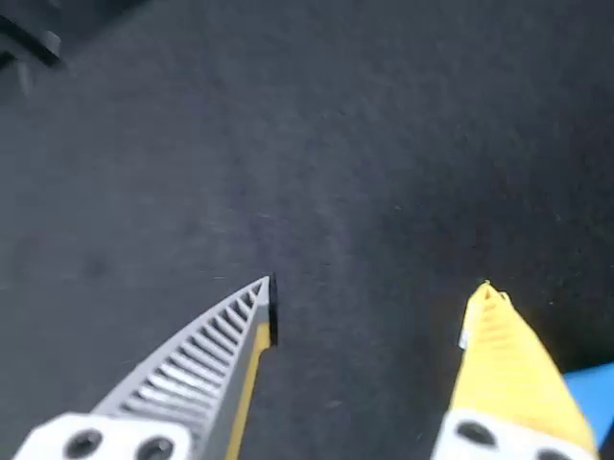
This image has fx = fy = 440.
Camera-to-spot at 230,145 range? ~19.6 centimetres
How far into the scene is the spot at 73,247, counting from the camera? ~22.3 centimetres
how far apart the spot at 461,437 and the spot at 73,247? ~20.7 centimetres
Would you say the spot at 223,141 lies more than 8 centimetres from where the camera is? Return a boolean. true
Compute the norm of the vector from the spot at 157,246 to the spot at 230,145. ~5.8 centimetres
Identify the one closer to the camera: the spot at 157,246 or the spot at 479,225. the spot at 479,225
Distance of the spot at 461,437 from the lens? ~7.3 centimetres
